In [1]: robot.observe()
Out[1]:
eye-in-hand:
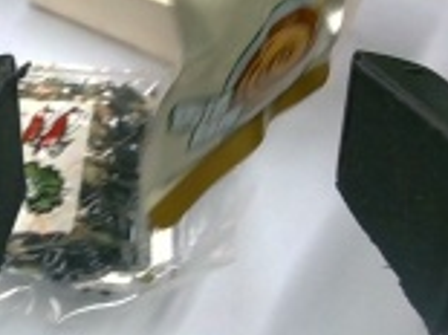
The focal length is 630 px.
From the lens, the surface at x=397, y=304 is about 30.6 centimeters away.
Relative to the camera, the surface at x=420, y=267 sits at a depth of 9.2 centimeters.
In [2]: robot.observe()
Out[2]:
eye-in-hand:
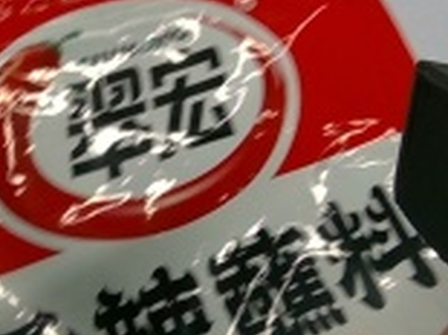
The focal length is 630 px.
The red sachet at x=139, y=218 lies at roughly 14.6 centimeters from the camera.
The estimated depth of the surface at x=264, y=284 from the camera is 14.7 centimeters.
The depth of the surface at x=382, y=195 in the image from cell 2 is 16.2 centimeters.
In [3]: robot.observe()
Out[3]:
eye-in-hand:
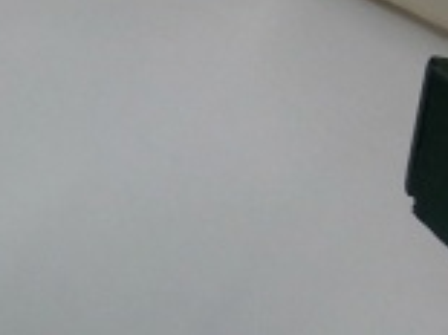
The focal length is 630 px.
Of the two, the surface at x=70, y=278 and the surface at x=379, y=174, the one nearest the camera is the surface at x=70, y=278.
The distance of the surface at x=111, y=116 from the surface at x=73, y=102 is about 2.1 centimeters.
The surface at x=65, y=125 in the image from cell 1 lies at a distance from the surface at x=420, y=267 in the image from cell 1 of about 27.5 centimeters.
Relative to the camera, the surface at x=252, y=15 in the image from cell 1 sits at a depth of 20.4 centimeters.
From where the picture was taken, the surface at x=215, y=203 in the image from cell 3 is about 28.1 centimeters away.
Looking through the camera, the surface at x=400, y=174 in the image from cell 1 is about 9.5 centimeters away.
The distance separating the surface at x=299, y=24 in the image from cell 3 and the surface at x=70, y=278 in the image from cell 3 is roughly 22.0 centimeters.
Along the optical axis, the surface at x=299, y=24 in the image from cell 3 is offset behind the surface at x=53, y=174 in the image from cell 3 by 11.0 centimeters.
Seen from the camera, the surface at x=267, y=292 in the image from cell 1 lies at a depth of 30.0 centimeters.
